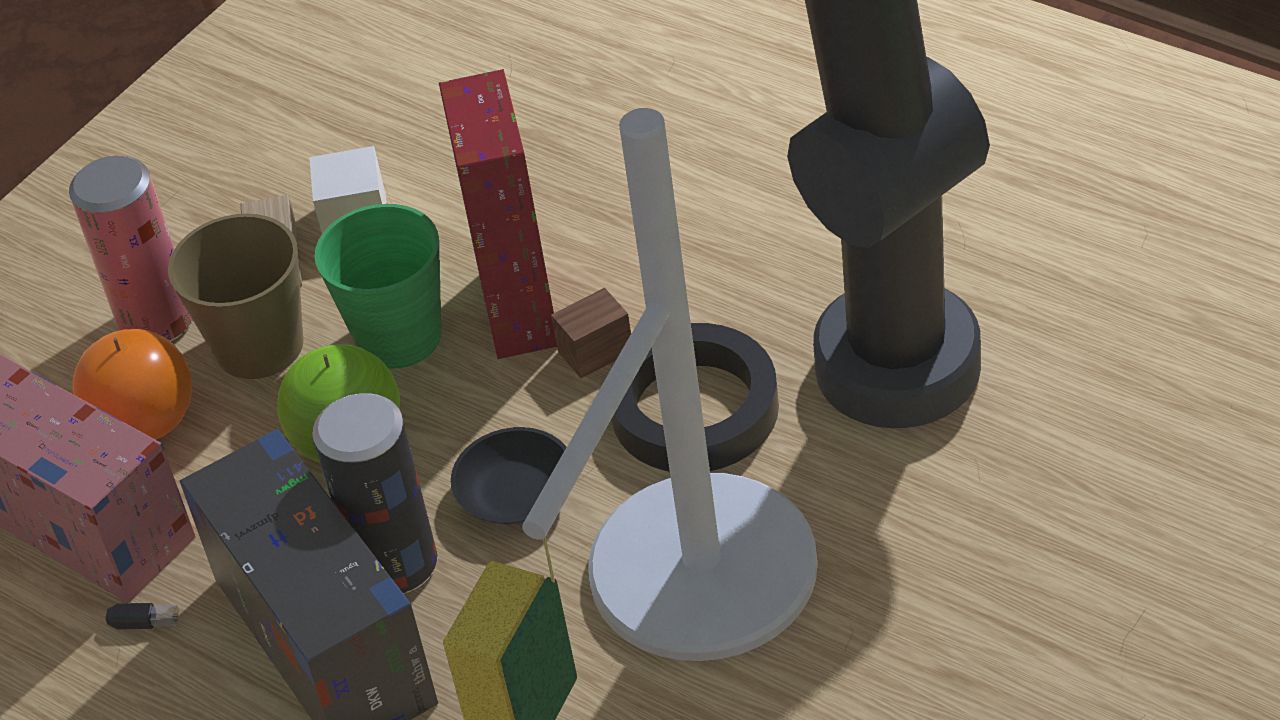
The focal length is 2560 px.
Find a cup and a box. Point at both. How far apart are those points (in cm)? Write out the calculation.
Cup: pixel (238, 274), depth ≈ 172.3 cm
Box: pixel (500, 212), depth ≈ 160.4 cm
Gap in the image plane ≈ 18.6 cm
Depth gap = 172.3 - 160.4 = 11.9 cm
Straight-line distance = sqrt(gap in the image plane^2 + depth gap^2) = sqrt(18.6^2 + 11.9^2) = 22.1 cm
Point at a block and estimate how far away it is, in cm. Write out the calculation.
Location: (591, 332)
Edge pixels: (558, 350), (627, 315)
Apparent size = sqrt((627 - 558)^2 + (350 - 315)^2) = 77 px
Actual size ≈ 5.2 cm
Distance = focal length * actual size / apparent size = 2560 * 5.2 / 77 = 172.9 cm
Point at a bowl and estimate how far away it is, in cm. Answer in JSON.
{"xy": [505, 473], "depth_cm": 162.4}
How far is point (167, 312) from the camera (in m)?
1.719
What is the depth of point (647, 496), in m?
1.585
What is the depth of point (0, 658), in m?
1.569
